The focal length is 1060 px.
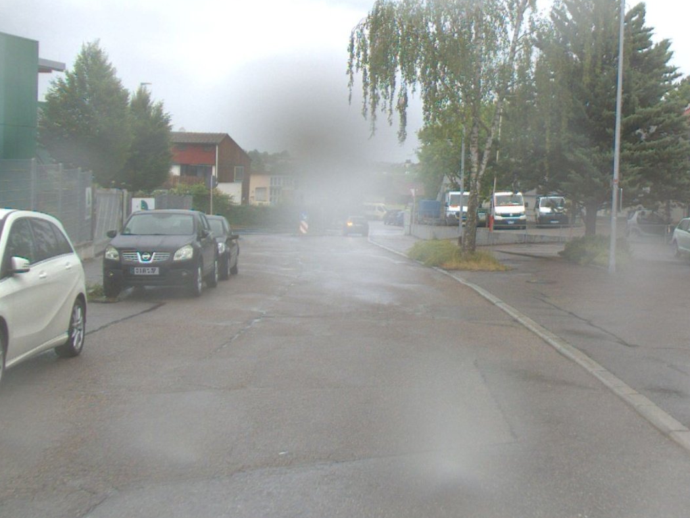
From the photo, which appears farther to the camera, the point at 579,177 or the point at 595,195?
the point at 595,195

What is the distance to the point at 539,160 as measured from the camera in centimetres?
3590

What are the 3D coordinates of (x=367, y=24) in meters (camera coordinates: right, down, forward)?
(0.69, -6.99, 33.03)

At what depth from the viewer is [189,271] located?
20.3 meters

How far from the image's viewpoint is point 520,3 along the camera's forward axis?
3156cm

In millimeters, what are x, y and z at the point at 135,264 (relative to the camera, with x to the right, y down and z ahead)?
(-3839, 89, 20151)

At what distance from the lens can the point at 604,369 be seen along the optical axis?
10649 mm

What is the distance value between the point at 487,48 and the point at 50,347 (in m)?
22.2

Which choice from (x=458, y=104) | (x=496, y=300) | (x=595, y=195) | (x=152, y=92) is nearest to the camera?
(x=496, y=300)

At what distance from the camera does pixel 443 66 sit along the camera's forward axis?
30341 mm

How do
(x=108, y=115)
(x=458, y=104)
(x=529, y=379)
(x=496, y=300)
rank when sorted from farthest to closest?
(x=108, y=115)
(x=458, y=104)
(x=496, y=300)
(x=529, y=379)

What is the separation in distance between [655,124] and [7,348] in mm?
25349

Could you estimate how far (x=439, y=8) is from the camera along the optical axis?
97.3 feet

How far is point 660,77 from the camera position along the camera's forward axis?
33.8 metres

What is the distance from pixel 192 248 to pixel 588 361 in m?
10.7

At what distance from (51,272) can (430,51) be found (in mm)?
20096

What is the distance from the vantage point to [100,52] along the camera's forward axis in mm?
51488

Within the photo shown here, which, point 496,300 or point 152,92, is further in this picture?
point 152,92

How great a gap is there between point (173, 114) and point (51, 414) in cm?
5427

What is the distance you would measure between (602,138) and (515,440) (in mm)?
27029

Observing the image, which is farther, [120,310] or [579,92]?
[579,92]

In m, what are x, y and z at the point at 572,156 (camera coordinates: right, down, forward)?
(6.88, -2.96, 31.61)

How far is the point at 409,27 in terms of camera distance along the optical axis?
103 ft
